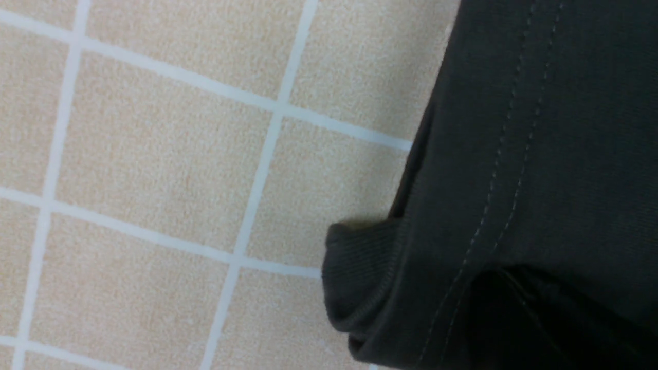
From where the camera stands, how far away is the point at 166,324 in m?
0.12

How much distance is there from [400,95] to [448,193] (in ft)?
0.09

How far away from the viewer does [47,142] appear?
10.9 cm

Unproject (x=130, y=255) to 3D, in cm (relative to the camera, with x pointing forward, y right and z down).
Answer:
(11.7, -5.0, 1.6)

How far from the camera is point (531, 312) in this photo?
0.311ft

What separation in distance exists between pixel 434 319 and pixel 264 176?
54 mm

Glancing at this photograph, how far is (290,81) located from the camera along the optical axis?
0.11 m

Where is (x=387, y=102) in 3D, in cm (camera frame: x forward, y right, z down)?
(11.6, 1.4, -2.2)

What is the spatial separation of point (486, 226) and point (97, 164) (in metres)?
0.09

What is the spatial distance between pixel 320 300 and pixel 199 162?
4.9 centimetres

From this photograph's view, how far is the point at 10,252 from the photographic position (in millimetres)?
114

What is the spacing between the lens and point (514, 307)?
0.315 ft

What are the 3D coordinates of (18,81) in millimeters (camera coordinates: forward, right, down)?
(105, -70, -25)

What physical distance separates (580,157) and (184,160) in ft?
0.31

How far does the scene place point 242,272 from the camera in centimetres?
12.2

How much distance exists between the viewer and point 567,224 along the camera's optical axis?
111 millimetres

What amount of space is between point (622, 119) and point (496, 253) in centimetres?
4.2

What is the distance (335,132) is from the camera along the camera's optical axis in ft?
0.38
